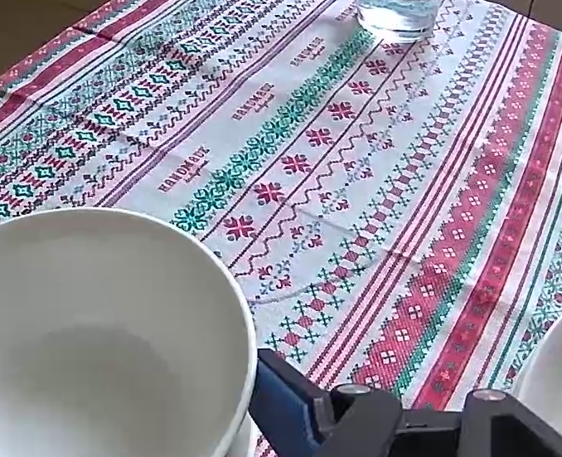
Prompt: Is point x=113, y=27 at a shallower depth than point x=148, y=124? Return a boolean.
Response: False

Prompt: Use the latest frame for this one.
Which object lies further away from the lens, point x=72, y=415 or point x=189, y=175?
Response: Point x=189, y=175.

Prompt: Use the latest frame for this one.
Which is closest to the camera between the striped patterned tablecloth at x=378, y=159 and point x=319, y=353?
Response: Point x=319, y=353.

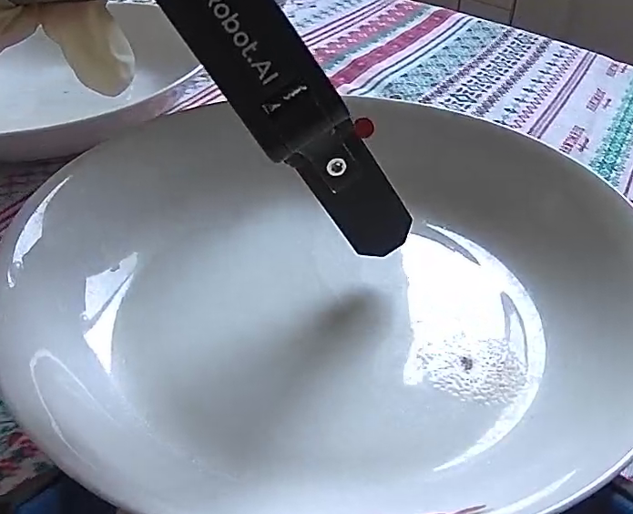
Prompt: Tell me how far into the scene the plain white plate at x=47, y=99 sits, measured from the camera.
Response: 35.5 cm.

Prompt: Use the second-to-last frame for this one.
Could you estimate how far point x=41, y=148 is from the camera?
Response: 34.5 cm.

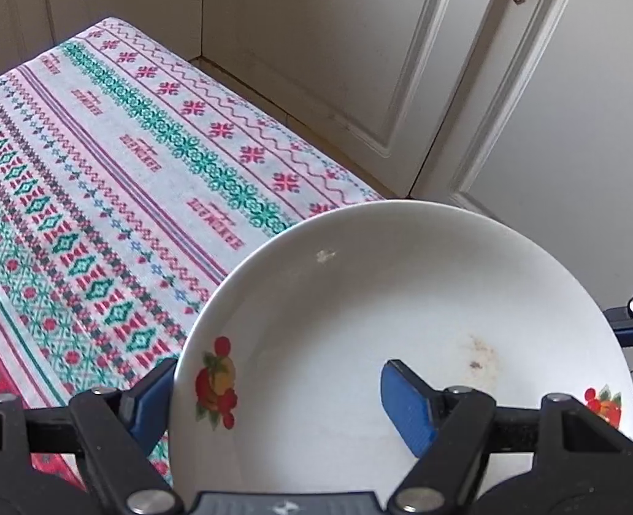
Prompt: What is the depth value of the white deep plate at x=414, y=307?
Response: 17.7 cm.

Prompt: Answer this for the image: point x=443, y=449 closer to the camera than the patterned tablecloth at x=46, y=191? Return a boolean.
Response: True

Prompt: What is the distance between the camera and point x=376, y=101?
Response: 79.5 cm.

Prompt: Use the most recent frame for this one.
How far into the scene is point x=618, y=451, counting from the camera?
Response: 6.6 cm.

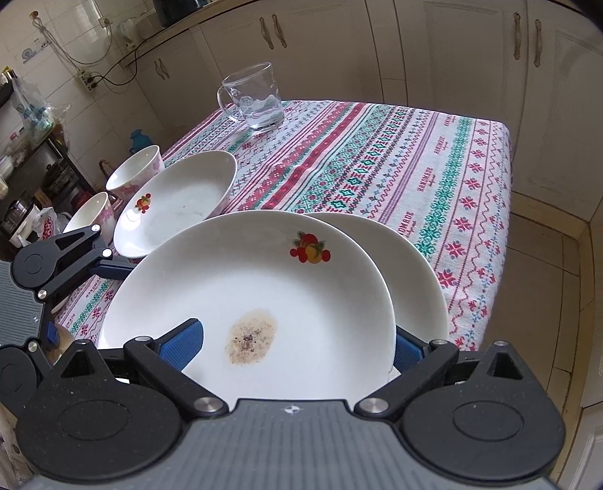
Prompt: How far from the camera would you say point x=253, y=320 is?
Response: 16.7 cm.

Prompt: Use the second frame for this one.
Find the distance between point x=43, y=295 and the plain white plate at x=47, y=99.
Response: 24.3 cm.

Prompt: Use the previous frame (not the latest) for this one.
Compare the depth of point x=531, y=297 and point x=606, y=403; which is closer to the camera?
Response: Point x=606, y=403.

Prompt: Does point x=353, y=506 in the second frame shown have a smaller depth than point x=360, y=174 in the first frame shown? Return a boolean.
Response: True

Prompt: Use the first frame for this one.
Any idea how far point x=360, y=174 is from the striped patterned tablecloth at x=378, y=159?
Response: 1.7 cm.

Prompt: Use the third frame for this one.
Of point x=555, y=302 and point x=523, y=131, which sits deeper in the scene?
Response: Point x=523, y=131.

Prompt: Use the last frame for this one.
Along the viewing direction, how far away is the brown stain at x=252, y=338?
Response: 16.2 cm.

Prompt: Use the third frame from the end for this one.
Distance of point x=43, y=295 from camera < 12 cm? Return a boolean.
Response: False

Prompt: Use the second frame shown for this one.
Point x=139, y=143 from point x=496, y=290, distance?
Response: 10.9 cm.

